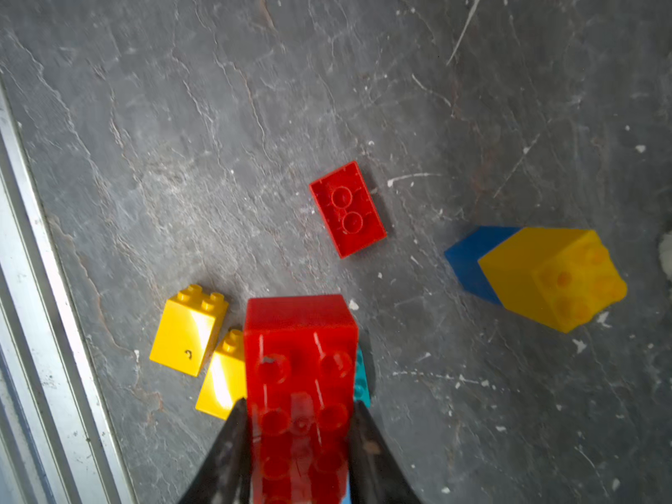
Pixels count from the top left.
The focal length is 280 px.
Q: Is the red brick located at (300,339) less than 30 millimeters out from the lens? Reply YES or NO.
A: NO
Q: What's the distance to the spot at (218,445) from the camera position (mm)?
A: 69 millimeters
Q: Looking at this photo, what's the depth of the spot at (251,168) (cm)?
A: 18.7 centimeters
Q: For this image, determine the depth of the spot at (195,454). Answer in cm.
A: 20.2 centimeters
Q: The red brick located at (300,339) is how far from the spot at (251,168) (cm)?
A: 14.3 centimeters
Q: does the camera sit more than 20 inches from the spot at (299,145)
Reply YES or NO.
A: NO
